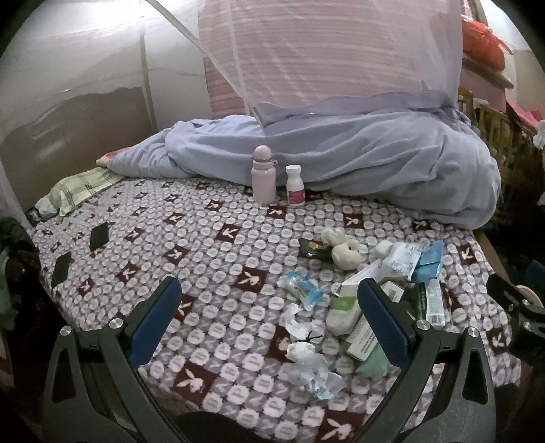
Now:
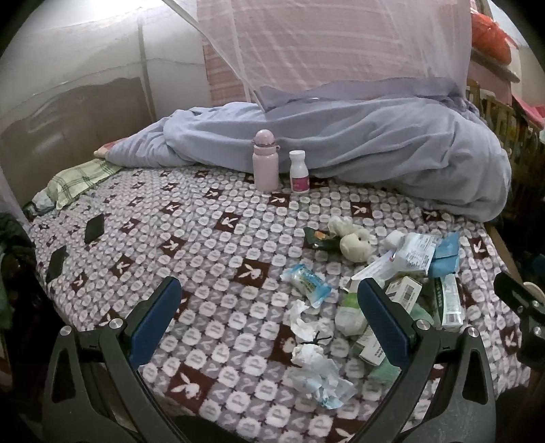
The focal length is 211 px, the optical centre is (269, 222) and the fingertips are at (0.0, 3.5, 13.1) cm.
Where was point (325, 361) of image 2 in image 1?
[317, 356]
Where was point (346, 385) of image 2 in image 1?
[336, 378]
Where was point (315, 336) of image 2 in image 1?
[308, 335]
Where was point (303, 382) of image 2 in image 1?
[297, 375]
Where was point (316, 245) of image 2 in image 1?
[310, 254]
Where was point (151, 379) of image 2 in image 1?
[157, 375]
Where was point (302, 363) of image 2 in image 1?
[296, 358]
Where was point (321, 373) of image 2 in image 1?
[313, 367]
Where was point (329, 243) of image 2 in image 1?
[322, 253]
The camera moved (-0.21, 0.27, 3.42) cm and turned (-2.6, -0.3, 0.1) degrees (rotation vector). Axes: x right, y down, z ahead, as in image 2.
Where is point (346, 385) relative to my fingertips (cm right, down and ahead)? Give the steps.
Match in image 1: (336, 378)
Lens distortion: too large to triangulate
Depth by eye: about 16.3 cm
Right of the camera: about 8.2 cm
Down from the camera: about 17.4 cm
Offset = (right, down, depth) - fingertips = (8.2, 17.4, 16.3) - (0.0, 3.5, 13.1) = (8.2, 13.9, 3.2) cm
Is that point where the fingertips would close? no
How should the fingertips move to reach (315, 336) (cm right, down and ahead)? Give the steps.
Match in image 1: (308, 335)
Lens distortion: large, but it has little effect on this depth
Corrected for the turn = (308, 335) rotated by (2.6, 0.3, -0.1) degrees = (308, 323)
Shift in y = 323 - 336 = -13 px
Pixels from centre = 323 - 222 = 101 px
Depth = (focal length * move down - pixels from centre * move ahead) / shift = (211 * 0.27 - 101 * 3.42) / (-13) = (56.97 - 345.42) / (-13) = -288.45 / (-13) = 22.2 cm
Right of the camera: about 5.5 cm
Down from the camera: about 13.6 cm
Offset = (right, down, depth) - fingertips = (5.5, 13.6, 22.2) - (0.0, 3.5, 13.1) = (5.5, 10.1, 9.1) cm
Is that point where the fingertips would close? no
